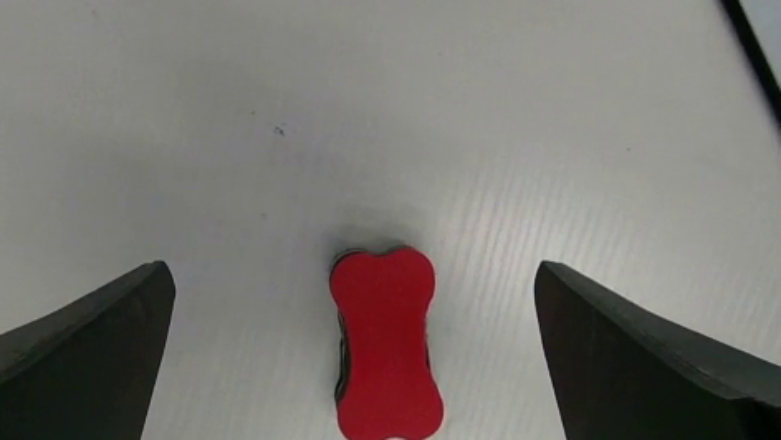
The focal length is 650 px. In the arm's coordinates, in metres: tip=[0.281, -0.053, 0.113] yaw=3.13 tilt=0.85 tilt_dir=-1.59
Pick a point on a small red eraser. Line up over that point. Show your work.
Small red eraser: pixel (383, 291)
Where the gripper would land: (354, 237)
Error right in the image ≈ 0.010 m
Error up in the image ≈ -0.019 m
Image right, in the arm's axes = (cos(yaw), sin(yaw)) = (cos(3.13), sin(3.13)) = (-1.000, 0.012)
Image up, in the arm's axes = (-sin(yaw), cos(yaw)) = (-0.012, -1.000)
Move = error right * image right + error up * image up = 0.010 * (-1.000, 0.012) + (-0.019) * (-0.012, -1.000) = (-0.010, 0.019) m
Target = tip + move = (0.281, -0.053) + (-0.010, 0.019) = (0.271, -0.034) m
Distance to move = sqrt((-0.010)^2 + 0.019^2) = 0.021 m
Lined up already (within 0.02 m)? 0.021 >= 0.02, so no
